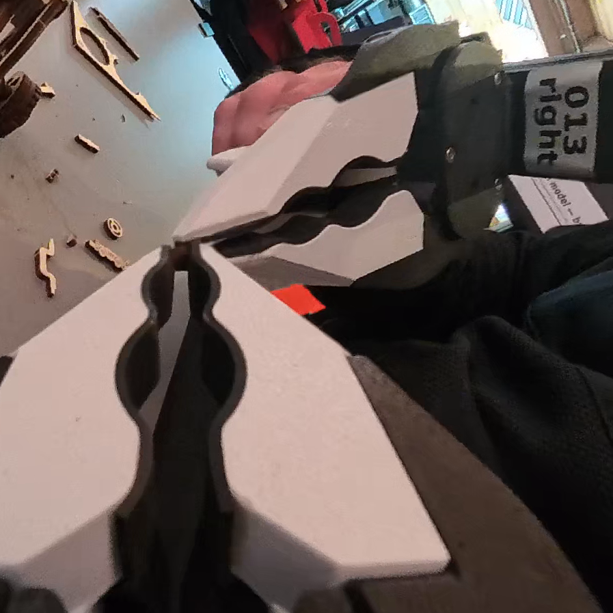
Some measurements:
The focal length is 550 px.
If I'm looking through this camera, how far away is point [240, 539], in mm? 69 mm
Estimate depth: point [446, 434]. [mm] 86 mm
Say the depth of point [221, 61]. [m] 0.765 m
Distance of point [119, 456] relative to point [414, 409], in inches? 1.8 in
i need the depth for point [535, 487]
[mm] 261 mm
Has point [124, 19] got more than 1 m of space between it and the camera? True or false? false
